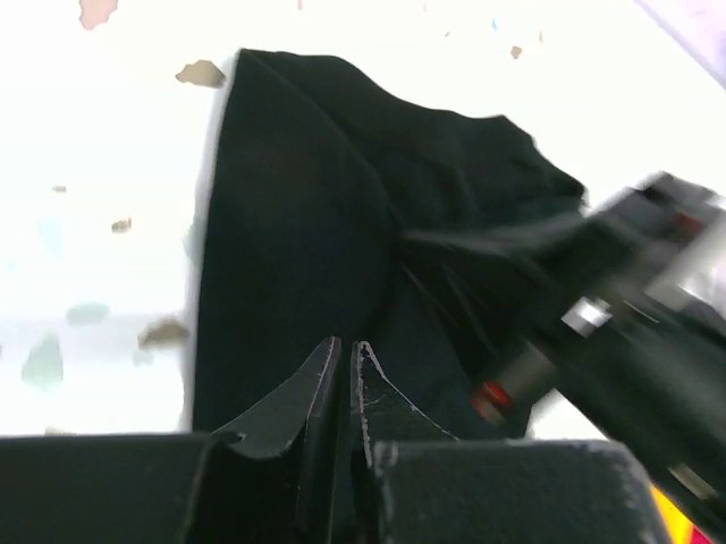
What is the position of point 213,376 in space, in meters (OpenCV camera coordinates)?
(-0.068, 0.044, 0.191)

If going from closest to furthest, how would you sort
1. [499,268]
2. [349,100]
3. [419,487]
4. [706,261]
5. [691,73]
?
[419,487]
[706,261]
[499,268]
[349,100]
[691,73]

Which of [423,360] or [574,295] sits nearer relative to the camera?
[574,295]

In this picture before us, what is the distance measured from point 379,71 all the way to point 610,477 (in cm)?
22.5

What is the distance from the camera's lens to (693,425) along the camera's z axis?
0.13 meters

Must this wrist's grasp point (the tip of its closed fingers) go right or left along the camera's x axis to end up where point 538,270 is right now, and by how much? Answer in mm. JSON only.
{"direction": "right", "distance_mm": 69}

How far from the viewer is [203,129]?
17.8 centimetres

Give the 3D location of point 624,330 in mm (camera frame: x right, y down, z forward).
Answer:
(80, 17, 139)

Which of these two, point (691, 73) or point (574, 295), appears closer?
point (574, 295)

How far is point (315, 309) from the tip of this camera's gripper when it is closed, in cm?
7.0

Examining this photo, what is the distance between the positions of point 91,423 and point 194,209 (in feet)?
0.30

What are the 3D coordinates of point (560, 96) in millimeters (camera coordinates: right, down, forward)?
(137, -128, 314)

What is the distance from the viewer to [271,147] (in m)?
0.19

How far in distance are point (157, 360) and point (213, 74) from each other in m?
0.12

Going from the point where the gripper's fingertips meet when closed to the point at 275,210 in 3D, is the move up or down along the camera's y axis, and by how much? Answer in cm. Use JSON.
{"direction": "up", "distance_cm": 5.4}

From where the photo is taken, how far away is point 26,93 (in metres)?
0.14

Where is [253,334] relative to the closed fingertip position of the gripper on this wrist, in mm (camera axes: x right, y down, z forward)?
(-44, 2, 51)

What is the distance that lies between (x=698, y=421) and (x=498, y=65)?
0.747 feet

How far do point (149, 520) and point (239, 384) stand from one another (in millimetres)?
177

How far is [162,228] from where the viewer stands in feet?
0.57

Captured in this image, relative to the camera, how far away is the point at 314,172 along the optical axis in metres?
0.21

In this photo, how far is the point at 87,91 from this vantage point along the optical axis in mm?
155

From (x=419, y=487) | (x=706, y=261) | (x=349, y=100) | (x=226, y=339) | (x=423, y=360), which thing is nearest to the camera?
(x=419, y=487)

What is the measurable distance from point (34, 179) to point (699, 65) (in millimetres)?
562

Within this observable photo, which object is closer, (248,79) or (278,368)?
(248,79)

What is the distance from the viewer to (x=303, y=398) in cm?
9.4

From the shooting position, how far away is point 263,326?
20.1cm
